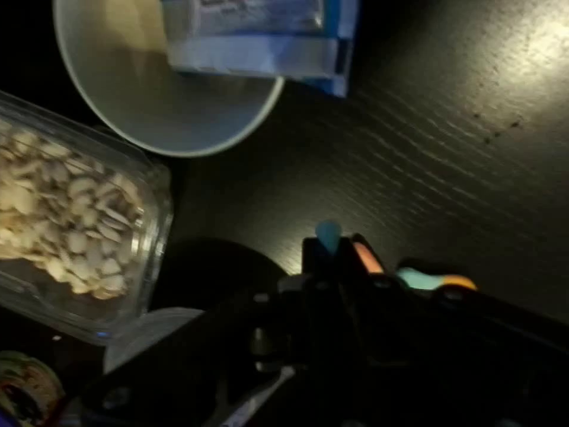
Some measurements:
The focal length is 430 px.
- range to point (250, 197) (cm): 30.0
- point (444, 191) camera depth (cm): 28.1
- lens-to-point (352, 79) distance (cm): 26.1
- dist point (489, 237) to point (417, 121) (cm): 9.0
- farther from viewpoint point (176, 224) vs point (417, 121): point (176, 224)
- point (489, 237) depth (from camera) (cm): 28.8
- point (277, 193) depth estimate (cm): 29.6
